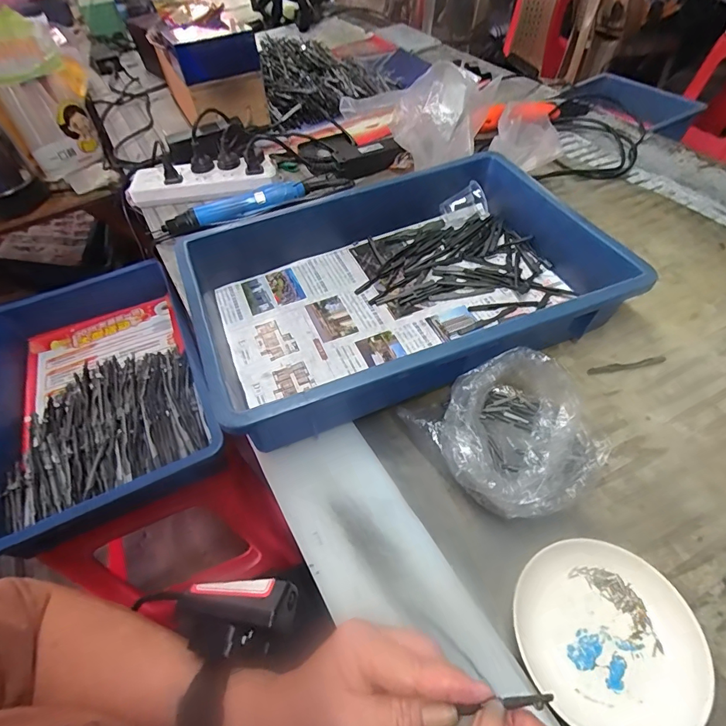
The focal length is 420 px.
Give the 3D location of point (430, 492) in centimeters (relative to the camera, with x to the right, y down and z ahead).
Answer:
(5.9, 11.4, 37.1)

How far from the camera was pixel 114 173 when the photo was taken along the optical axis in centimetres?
86.8

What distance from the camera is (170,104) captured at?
946 millimetres

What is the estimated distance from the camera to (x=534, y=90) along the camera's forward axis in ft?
2.737

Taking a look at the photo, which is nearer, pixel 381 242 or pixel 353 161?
pixel 381 242

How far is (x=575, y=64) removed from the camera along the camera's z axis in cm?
133.2

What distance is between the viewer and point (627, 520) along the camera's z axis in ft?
1.138

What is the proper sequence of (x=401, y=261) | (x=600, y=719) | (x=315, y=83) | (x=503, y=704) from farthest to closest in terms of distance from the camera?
(x=315, y=83)
(x=401, y=261)
(x=600, y=719)
(x=503, y=704)

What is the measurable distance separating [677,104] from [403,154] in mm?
760

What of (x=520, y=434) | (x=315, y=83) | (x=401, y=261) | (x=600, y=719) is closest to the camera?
(x=600, y=719)

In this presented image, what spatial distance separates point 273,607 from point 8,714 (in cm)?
13.1

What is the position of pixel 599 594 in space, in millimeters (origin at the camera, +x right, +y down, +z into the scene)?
(174, 170, 310)

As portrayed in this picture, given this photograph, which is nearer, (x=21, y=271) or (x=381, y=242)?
(x=381, y=242)

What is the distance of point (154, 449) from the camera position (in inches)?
21.14

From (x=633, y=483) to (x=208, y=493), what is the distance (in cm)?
50.7

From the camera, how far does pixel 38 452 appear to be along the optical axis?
52.7 cm

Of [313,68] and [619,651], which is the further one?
[313,68]

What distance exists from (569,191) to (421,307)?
1.088ft

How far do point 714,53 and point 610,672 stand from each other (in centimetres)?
206.1

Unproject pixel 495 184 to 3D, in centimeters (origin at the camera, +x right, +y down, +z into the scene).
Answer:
(17.9, -24.3, 57.4)

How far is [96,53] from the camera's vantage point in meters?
1.113

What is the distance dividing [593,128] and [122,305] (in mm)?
884

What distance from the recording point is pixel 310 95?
808 mm
